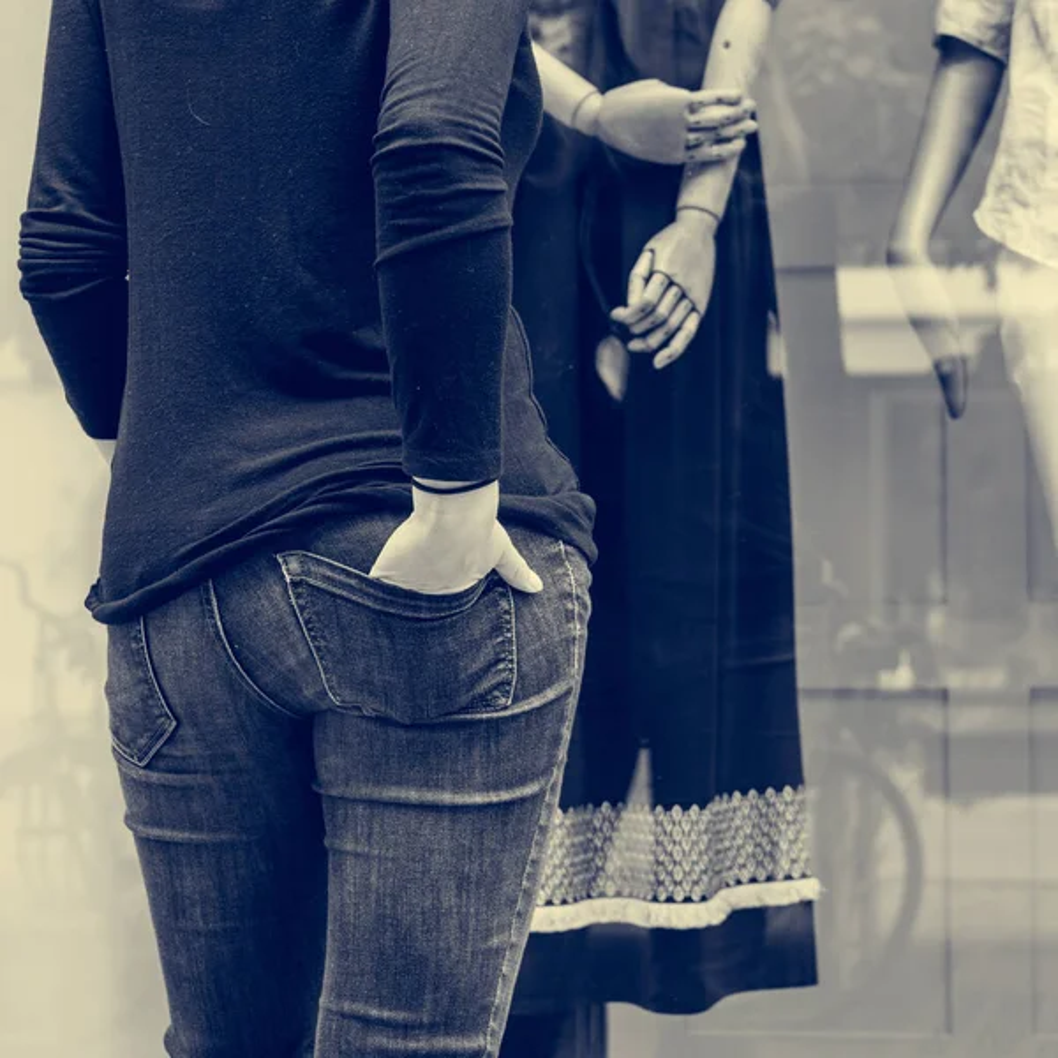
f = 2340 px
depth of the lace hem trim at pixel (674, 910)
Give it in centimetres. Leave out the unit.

250.6

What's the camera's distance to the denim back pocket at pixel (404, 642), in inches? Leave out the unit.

66.8

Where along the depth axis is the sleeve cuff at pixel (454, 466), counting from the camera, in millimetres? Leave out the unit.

1649

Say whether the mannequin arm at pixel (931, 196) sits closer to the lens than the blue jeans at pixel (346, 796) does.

nope

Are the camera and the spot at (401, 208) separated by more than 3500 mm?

nope

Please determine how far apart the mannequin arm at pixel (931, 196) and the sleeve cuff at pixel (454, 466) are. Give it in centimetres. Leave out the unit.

103.8

